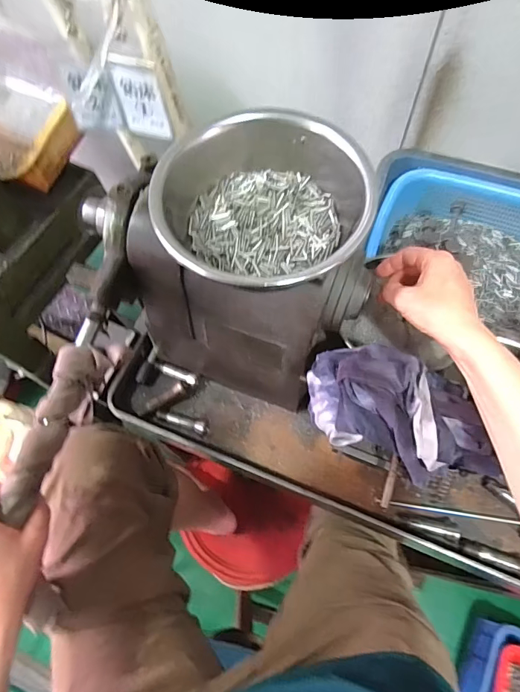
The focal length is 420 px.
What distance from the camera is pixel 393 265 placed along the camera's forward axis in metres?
0.416

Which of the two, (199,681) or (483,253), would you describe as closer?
(199,681)

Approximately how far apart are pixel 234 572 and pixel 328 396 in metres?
0.601

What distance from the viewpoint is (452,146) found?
2.309 ft

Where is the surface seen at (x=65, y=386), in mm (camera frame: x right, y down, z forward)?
(-185, 39, 400)

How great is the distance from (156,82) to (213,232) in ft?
0.780

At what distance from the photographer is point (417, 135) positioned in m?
0.725

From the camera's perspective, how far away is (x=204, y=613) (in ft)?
3.399

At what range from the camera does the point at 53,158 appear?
0.762m

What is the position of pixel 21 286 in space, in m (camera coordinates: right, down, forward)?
(-0.424, -0.105, 0.748)

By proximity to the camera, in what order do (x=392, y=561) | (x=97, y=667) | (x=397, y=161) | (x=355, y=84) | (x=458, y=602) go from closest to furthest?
(x=97, y=667)
(x=392, y=561)
(x=397, y=161)
(x=355, y=84)
(x=458, y=602)

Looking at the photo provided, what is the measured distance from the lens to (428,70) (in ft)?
2.072

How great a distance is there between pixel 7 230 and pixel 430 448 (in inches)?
30.10

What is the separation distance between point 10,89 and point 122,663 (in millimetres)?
1011

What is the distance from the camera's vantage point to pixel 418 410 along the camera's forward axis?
1.186 ft

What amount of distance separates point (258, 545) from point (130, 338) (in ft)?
1.684

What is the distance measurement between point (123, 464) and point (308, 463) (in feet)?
0.810

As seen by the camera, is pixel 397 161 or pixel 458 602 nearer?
pixel 397 161

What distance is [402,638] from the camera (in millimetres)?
415

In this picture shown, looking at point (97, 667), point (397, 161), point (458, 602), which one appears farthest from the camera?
point (458, 602)

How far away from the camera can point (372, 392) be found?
37.7 cm

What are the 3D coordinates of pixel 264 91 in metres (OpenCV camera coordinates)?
(0.008, -0.470, 0.777)

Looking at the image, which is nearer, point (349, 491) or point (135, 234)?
point (135, 234)
